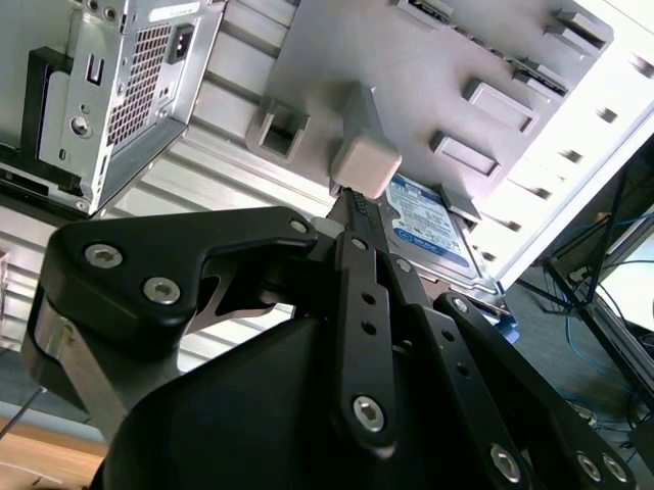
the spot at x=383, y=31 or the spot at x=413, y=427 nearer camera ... the spot at x=413, y=427
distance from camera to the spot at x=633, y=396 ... 1767 mm
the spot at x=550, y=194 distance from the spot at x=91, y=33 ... 372 mm
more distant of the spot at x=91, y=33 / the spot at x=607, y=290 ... the spot at x=607, y=290
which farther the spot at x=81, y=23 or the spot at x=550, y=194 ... the spot at x=550, y=194
